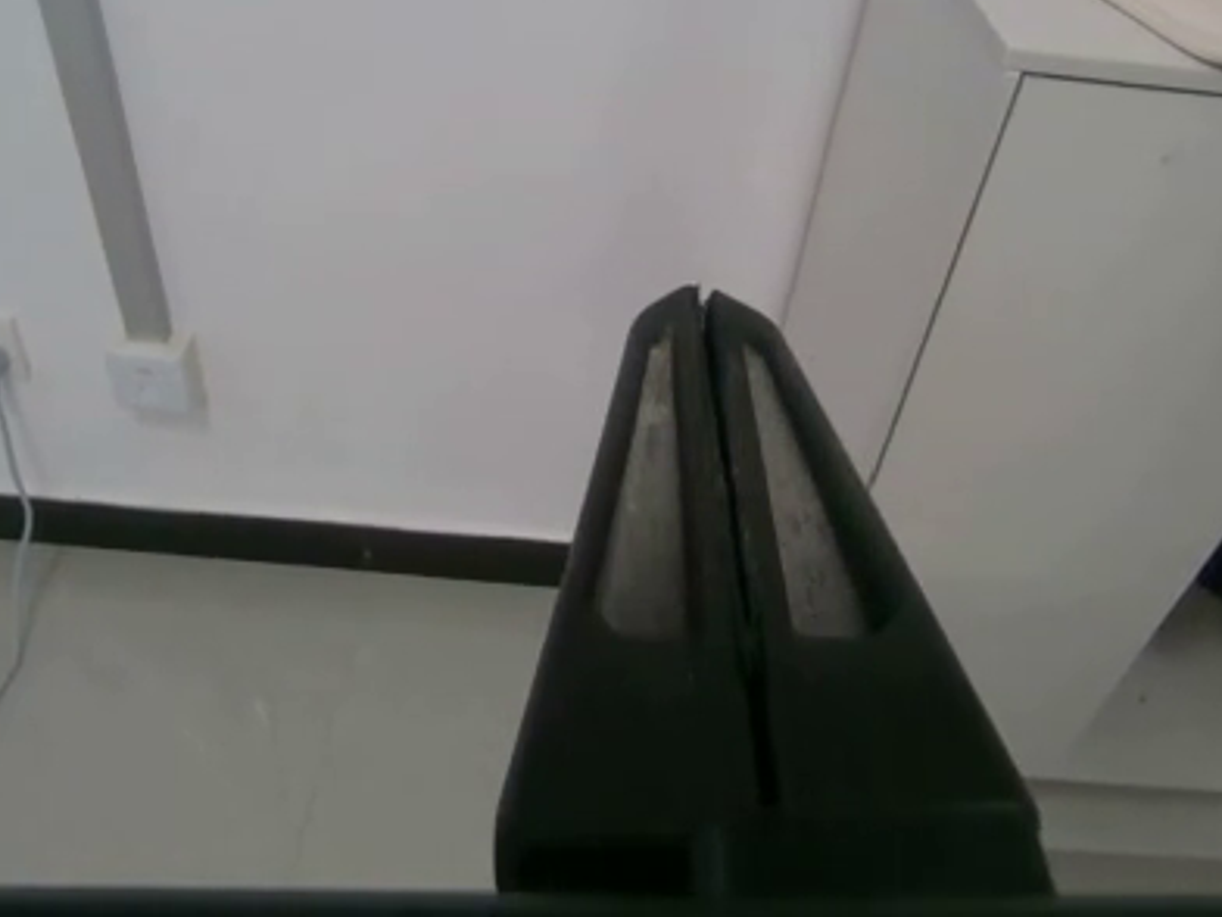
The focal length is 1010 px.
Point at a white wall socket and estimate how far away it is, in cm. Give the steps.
Location: (157, 369)
Opposite edges: (111, 382), (198, 372)
Span in the image = sqrt((198 - 111)**2 + (382 - 372)**2) = 88 px
Physical span ~ 7.0 cm
Depth = focal length * physical span / span in the image = 1010 * 7.0 / 88 = 80.3 cm
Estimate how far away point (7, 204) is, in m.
0.721
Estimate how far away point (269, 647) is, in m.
0.894
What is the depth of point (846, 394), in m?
0.591
